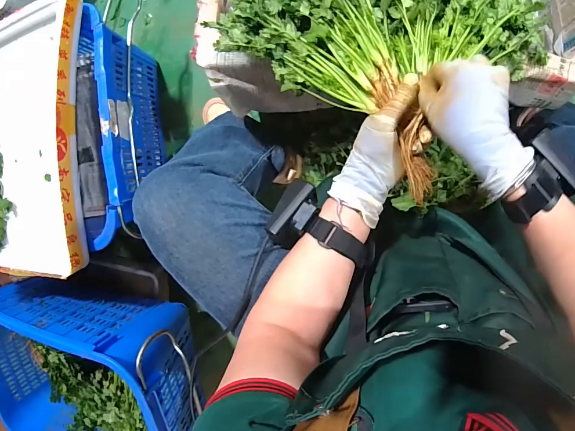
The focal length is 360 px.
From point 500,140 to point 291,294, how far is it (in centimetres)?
24.0

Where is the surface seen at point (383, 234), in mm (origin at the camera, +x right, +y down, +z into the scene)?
(137, 28, 499)

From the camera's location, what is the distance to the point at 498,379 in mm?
183

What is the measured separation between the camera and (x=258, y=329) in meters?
0.326

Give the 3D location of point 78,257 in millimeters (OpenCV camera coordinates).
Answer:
(-342, 71, 503)

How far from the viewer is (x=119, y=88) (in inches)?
23.19

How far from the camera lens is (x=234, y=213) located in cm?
37.6

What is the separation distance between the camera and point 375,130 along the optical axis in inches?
13.54

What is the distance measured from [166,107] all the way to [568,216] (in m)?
0.825

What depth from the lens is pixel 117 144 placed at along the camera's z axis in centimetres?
52.3

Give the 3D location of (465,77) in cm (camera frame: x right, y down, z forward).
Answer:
(14.9, -11.9, 26.3)

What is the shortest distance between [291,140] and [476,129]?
19.74 inches

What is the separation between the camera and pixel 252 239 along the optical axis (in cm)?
37.9

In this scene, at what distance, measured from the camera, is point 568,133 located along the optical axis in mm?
437

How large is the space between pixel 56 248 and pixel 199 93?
1.595 ft

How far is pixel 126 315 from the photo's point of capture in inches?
25.29
